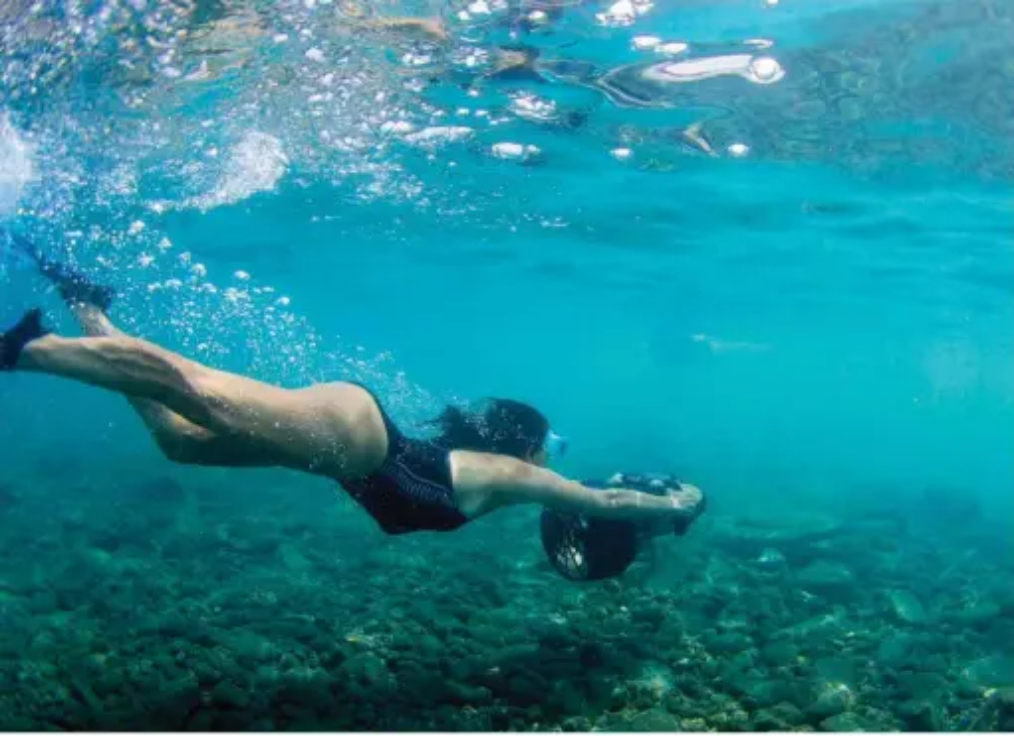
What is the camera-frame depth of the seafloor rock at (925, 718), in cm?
538.7
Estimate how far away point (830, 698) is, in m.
5.44
